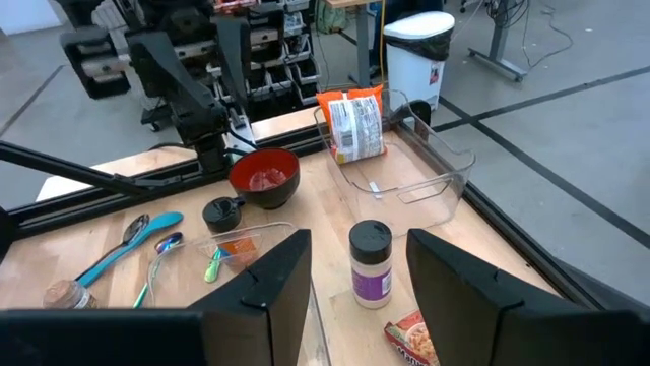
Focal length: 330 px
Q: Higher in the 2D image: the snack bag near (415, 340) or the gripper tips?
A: In the 2D image, the gripper tips appear higher than the snack bag near (415, 340).
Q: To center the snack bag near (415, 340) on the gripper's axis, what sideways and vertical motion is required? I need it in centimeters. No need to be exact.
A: You'd move 8 cm to the right and 20 cm down.
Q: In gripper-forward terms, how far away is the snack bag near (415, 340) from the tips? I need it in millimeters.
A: Estimated 155 mm.
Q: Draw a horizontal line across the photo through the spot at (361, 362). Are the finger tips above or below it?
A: In the photo, the finger tips are above the spot at (361, 362).
